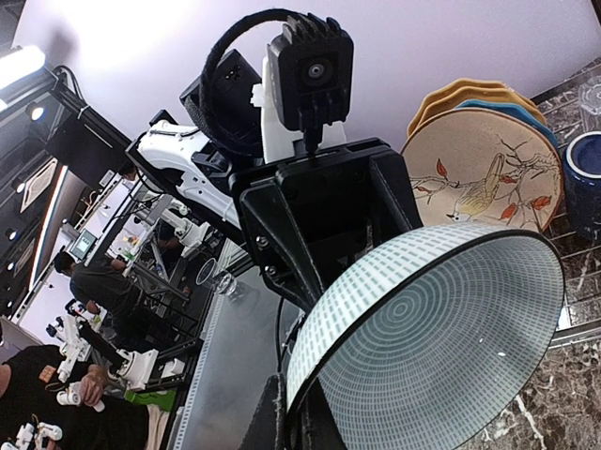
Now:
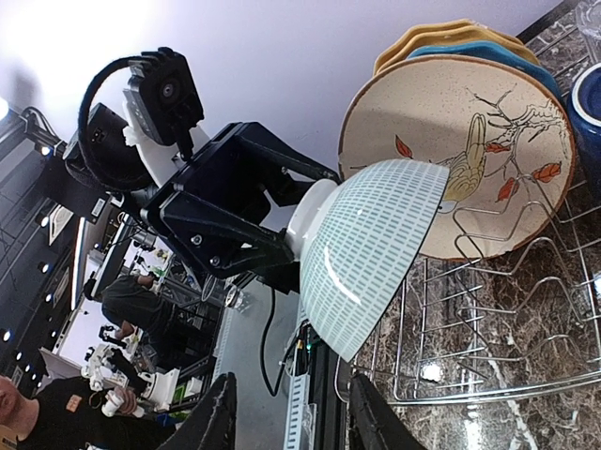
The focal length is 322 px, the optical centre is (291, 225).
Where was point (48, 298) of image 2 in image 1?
[10, 267]
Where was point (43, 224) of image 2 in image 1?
[19, 190]
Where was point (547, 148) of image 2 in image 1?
[542, 185]
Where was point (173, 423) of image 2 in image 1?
[143, 403]
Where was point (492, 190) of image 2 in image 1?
[498, 210]
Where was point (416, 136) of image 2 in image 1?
[453, 162]
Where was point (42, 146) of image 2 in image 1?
[66, 107]
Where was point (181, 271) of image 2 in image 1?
[148, 259]
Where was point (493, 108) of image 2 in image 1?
[511, 151]
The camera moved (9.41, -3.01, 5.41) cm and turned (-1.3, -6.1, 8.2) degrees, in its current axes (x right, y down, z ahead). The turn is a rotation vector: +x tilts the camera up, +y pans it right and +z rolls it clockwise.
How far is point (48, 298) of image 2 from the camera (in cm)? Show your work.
In image 1: (10, 267)
Lens distortion: too large to triangulate
Estimated depth ≈ 383.6 cm
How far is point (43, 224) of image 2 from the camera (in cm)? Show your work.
In image 1: (19, 190)
Lens distortion: too large to triangulate
Estimated depth ≈ 369.3 cm
